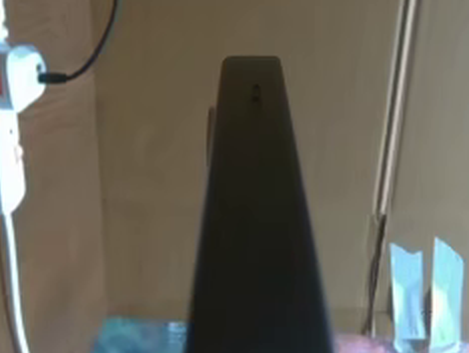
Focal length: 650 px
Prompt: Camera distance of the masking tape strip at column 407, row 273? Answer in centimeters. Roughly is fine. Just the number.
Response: 106

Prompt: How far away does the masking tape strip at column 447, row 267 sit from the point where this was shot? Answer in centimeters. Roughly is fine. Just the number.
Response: 105

